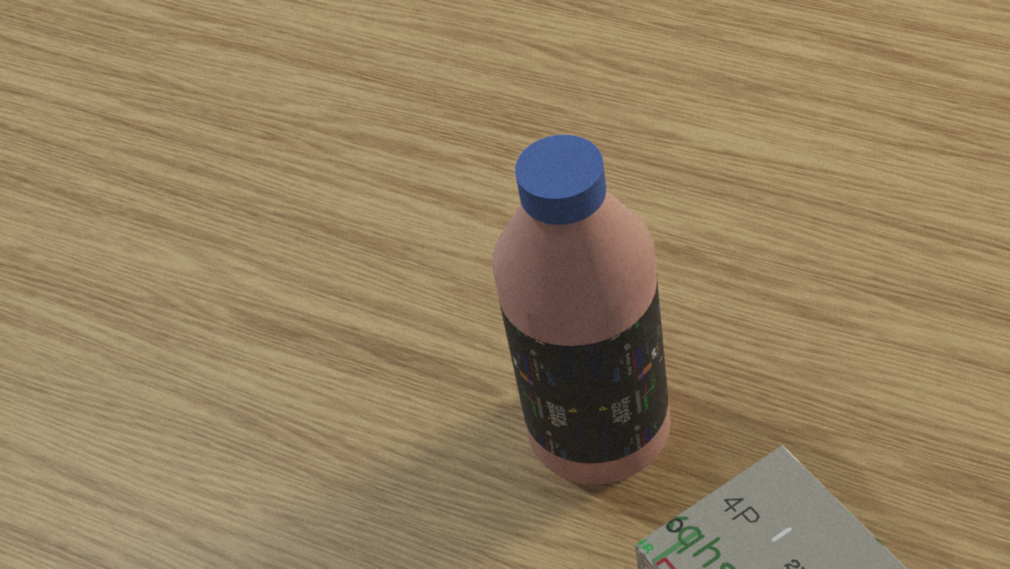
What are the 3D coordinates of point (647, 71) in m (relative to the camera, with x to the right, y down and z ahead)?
(0.070, -0.105, 0.777)

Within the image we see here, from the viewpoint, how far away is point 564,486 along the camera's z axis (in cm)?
62.8

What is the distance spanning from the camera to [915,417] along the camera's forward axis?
627mm

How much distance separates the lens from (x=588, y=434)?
1.969 feet

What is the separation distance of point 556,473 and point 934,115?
257 mm

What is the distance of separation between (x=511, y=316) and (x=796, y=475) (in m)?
0.116

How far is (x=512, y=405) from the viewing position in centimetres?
65.7

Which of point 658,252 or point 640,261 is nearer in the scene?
point 640,261

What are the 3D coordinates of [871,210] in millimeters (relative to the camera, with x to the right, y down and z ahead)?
(163, -33, 699)

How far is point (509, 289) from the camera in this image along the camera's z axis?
21.86 inches

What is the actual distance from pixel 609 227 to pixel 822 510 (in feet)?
0.389

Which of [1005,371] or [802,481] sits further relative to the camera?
[1005,371]

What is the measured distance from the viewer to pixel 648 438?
61.6cm

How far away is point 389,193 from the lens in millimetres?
746

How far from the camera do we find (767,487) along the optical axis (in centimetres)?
52.1

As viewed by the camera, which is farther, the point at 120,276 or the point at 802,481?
the point at 120,276

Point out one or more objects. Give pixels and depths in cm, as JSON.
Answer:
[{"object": "bottle", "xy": [582, 317], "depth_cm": 54.6}]

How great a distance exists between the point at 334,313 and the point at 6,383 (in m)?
0.149
